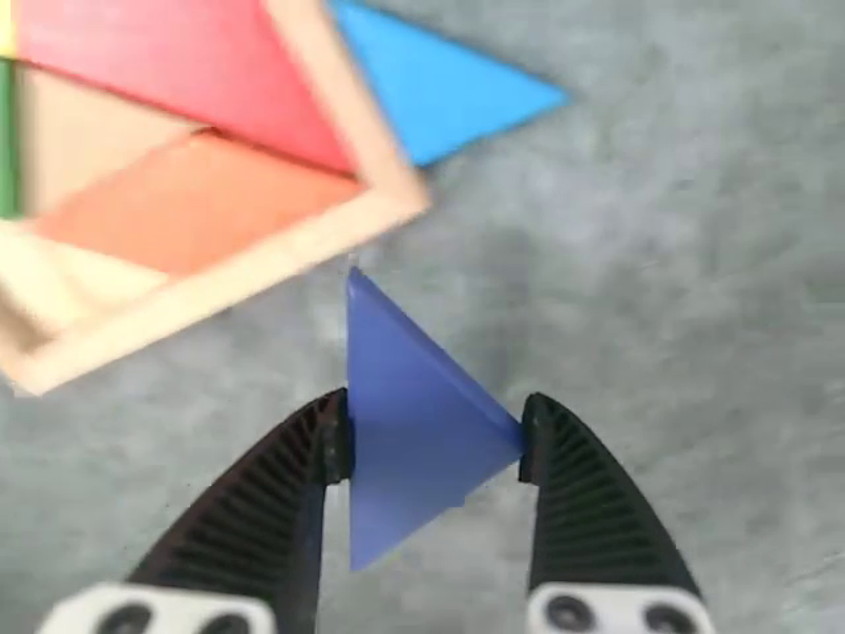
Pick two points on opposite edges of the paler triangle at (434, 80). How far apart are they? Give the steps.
Physical span ≈ 2.3 cm
Edges: (405, 151), (451, 42)
Span in the image = √((451 − 405)² + (151 − 42)²) = 118 px
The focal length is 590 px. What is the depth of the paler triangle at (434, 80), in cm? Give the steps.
Distance = focal length × physical span / span in the image = 590 × 2.3 / 118 = 11.5 cm
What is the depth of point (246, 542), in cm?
8.5
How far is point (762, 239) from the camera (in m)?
0.14
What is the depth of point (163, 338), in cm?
15.7
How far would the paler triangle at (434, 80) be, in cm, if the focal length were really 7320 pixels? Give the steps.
Distance = focal length × physical span / span in the image = 7320 × 2.3 / 118 = 142.7 cm
